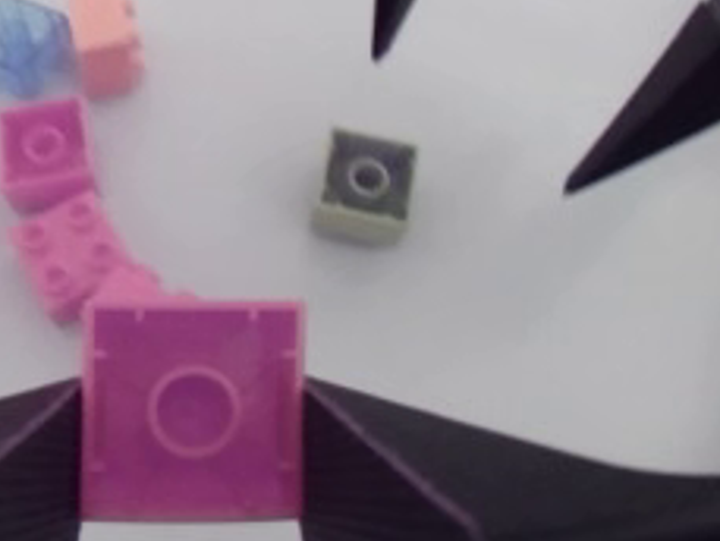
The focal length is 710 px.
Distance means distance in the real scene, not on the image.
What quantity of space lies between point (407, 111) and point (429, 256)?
60 millimetres

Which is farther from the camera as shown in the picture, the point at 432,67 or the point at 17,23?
the point at 432,67

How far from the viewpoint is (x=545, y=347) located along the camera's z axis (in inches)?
9.75

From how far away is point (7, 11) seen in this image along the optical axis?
0.233 meters

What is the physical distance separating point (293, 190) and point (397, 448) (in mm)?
188

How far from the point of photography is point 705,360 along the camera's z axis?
259 millimetres

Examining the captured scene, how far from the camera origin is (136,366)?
94 millimetres

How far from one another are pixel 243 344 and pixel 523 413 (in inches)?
6.37

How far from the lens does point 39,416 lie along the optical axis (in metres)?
0.074

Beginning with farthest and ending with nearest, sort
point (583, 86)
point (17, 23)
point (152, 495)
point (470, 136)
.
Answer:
point (583, 86) > point (470, 136) > point (17, 23) > point (152, 495)

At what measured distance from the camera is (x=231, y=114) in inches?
10.12

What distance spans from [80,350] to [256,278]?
6.3 centimetres

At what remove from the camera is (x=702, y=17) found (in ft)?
0.615

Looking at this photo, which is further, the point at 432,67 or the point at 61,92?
the point at 432,67

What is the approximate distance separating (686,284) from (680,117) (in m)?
0.102

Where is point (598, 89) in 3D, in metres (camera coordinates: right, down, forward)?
(0.108, -0.076, 0.296)

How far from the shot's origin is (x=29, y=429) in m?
0.069

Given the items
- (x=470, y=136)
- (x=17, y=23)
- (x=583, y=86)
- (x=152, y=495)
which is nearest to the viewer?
(x=152, y=495)

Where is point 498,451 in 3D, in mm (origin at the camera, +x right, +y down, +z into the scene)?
(15, 18, 71)

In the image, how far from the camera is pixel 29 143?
0.707ft

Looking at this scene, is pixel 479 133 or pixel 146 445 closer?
pixel 146 445

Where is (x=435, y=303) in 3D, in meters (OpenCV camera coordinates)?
(0.026, 0.011, 0.246)
